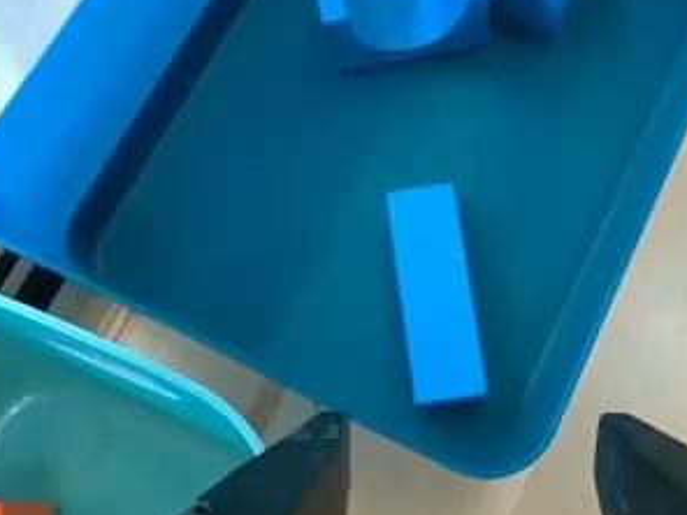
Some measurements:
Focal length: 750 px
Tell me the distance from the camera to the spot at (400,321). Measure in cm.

Estimated at 26.2 cm.

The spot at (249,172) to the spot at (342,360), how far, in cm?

It's about 8.1 cm.

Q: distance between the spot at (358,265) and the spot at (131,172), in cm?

Somewhere around 9.2 cm.

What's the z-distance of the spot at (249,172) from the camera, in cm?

29.0 cm or so.

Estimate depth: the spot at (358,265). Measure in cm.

It's roughly 27.2 cm from the lens.

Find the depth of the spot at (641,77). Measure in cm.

That's 27.9 cm.

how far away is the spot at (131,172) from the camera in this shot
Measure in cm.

I'd say 29.1 cm.

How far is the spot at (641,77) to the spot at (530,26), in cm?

Straight line: 4.7 cm.

